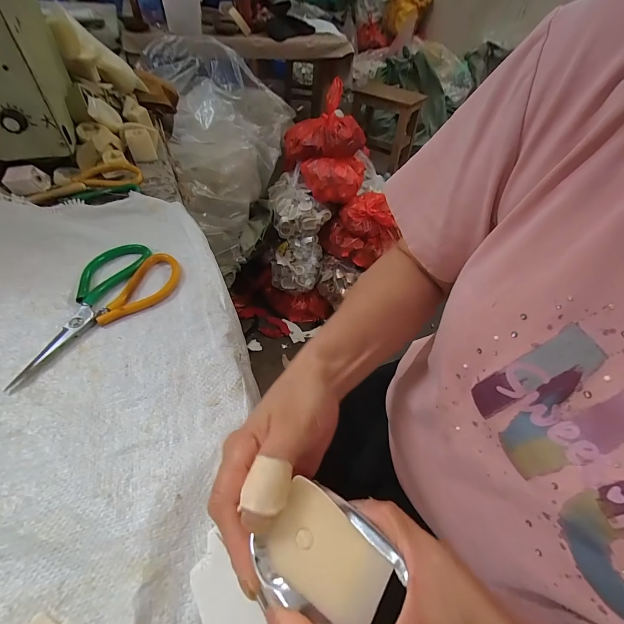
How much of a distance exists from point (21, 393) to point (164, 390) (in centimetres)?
11.9

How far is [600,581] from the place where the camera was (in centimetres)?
15.9

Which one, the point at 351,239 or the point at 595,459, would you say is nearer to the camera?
the point at 595,459

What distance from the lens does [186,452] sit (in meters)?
0.257

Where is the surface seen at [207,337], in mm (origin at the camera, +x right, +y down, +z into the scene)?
(-107, 26, 331)

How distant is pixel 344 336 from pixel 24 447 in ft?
0.869

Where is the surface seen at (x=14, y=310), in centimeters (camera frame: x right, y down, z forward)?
(-31.2, -0.2, 33.9)

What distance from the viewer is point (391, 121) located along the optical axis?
2520mm

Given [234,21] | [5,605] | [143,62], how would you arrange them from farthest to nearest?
[234,21], [143,62], [5,605]

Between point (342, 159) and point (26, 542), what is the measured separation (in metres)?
1.176

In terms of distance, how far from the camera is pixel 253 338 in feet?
3.846

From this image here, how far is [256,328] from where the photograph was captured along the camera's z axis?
4.021 feet

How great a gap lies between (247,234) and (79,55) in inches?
24.19

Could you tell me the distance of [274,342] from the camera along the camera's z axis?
1186mm

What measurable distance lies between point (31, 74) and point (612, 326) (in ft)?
2.044

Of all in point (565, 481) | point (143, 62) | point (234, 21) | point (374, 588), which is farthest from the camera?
point (234, 21)

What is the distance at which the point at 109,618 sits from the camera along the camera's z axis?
0.641ft

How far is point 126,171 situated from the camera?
495mm

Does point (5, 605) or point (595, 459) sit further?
point (5, 605)

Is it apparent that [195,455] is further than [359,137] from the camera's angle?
No

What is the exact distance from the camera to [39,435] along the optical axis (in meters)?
0.257

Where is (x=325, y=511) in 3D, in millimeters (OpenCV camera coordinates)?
(7, 102, 165)
